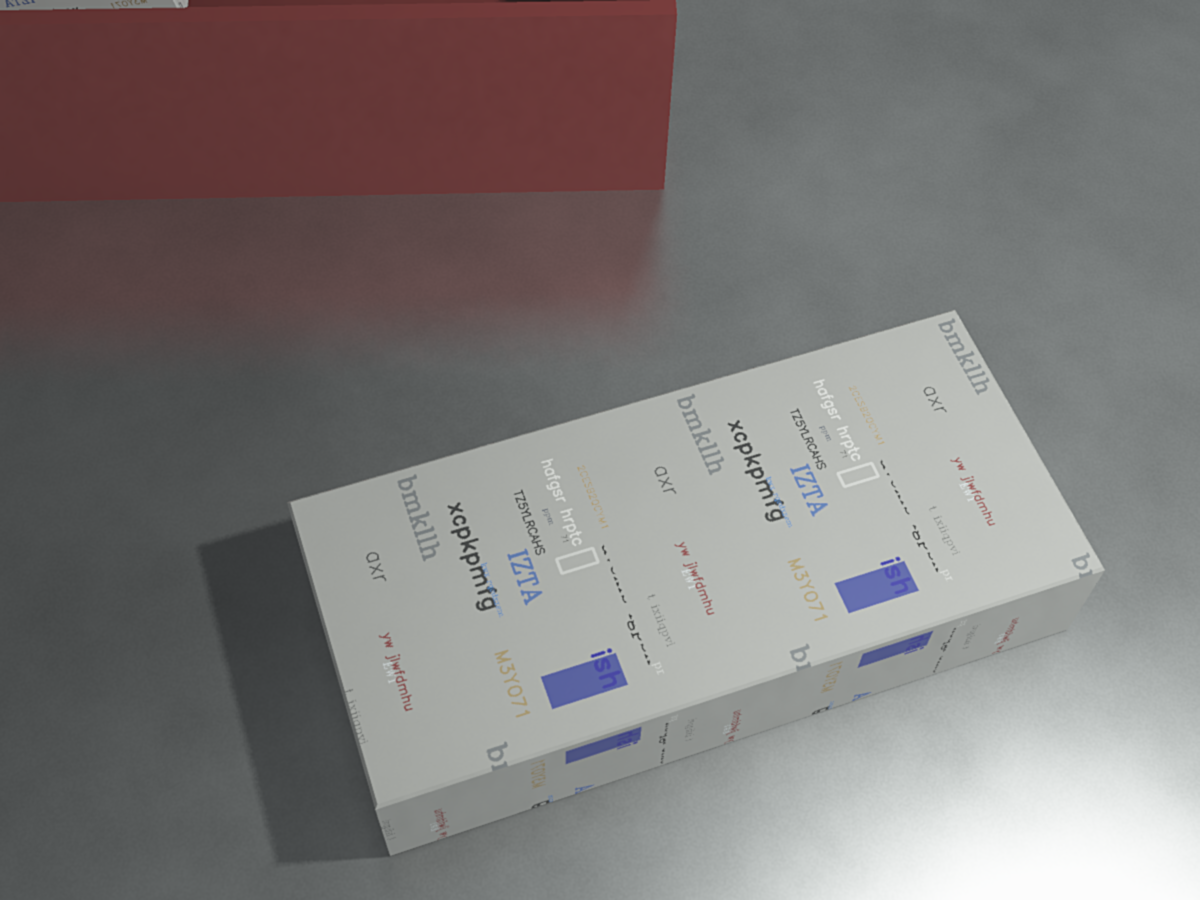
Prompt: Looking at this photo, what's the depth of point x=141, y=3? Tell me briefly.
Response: Maybe 520 mm.

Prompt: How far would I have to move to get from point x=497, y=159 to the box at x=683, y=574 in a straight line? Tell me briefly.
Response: Close to 166 mm.

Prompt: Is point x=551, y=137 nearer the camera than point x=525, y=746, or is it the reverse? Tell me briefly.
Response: point x=525, y=746

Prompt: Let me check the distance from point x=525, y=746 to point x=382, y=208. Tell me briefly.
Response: Estimated: 204 mm.

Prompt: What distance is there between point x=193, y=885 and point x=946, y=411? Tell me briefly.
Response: About 229 mm apart.

